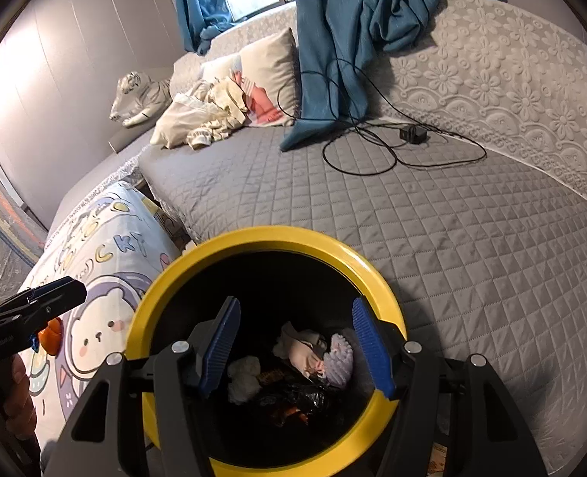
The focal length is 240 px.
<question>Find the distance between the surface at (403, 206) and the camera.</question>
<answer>about 38.4 cm</answer>
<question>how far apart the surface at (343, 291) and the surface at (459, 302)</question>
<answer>about 16.1 cm</answer>
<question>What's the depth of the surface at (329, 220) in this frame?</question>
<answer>about 39.8 cm</answer>
